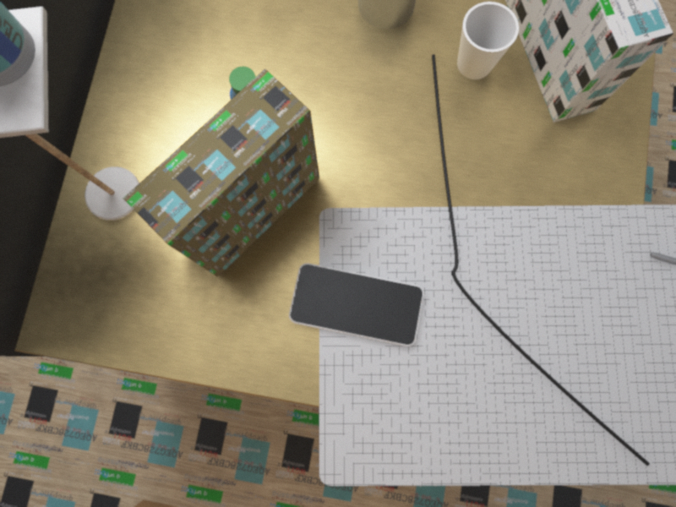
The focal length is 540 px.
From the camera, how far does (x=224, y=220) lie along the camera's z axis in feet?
1.815

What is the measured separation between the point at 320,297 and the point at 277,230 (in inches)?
4.06

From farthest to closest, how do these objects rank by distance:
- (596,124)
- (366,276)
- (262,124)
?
(596,124) → (366,276) → (262,124)

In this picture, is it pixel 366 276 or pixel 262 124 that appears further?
pixel 366 276

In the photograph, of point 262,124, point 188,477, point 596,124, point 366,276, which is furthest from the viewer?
point 188,477

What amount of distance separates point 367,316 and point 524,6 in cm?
44.8

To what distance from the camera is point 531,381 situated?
2.141 feet

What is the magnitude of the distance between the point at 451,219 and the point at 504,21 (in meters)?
0.251

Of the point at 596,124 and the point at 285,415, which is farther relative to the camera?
the point at 285,415

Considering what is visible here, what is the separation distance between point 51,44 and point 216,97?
0.204m

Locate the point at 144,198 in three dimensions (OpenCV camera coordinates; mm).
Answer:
(-177, -51, 499)

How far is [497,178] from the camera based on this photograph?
0.702m

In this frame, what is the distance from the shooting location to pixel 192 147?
0.507 m

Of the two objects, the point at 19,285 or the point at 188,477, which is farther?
the point at 188,477

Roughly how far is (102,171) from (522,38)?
582 mm

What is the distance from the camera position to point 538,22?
2.233ft

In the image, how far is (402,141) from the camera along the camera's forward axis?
2.341 feet

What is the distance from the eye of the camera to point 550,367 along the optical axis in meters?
0.656

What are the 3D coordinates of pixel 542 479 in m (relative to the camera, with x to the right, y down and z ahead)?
(0.237, 0.262, 0.631)

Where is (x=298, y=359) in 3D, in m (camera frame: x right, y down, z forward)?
(-0.048, 0.129, 0.661)

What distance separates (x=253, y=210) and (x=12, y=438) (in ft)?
3.648

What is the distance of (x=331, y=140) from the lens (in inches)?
28.15

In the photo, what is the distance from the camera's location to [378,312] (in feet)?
2.174
